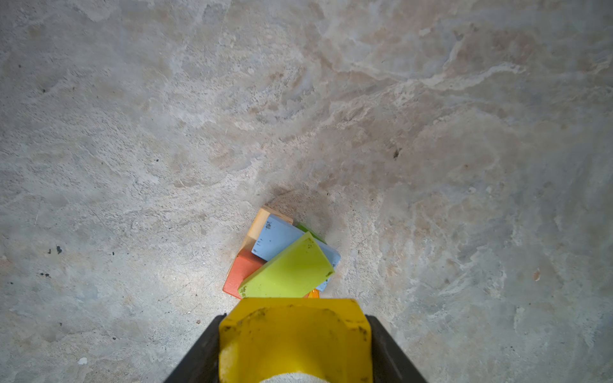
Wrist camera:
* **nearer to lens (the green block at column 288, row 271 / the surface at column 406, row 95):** green block at column 288, row 271
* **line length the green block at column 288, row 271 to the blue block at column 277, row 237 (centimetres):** 2.5
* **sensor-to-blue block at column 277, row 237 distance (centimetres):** 15.7
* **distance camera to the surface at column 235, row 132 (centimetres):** 19.3
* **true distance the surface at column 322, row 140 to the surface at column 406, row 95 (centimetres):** 8.4
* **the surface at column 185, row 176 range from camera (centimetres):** 19.6
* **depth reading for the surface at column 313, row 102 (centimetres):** 19.3
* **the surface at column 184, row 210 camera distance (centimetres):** 19.8
